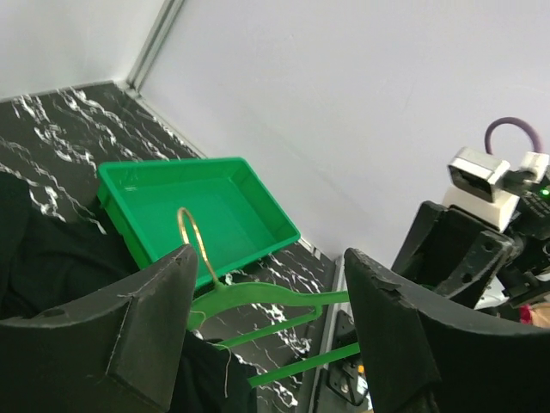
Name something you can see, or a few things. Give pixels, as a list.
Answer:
- hanger [258,298]

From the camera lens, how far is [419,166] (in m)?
0.792

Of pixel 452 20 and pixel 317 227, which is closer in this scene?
pixel 452 20

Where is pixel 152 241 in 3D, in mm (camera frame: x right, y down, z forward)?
(-212, 54, 571)

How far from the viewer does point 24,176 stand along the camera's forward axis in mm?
501

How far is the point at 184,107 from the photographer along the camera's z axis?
88.1cm

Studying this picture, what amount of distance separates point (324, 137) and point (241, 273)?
0.389 metres

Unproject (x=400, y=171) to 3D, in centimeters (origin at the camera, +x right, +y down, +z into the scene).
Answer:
(30.0, -9.2, 80.9)

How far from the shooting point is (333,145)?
82.4cm

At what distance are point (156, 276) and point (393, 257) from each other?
90.1 cm

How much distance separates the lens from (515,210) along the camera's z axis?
33.5 centimetres

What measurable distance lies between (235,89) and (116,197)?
1.460 ft

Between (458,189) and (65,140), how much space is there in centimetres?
62.5

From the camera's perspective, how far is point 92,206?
0.544 metres

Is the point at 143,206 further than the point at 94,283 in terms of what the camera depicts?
Yes

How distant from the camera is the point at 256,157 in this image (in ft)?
2.922

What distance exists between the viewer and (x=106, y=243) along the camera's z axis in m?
0.516

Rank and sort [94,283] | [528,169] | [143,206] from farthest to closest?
[143,206], [94,283], [528,169]
